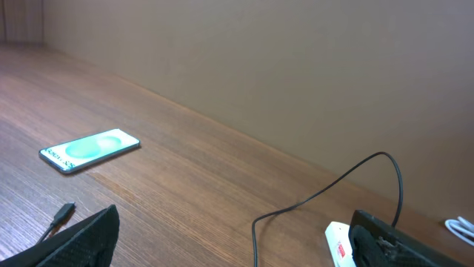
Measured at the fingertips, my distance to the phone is 37.5 centimetres.
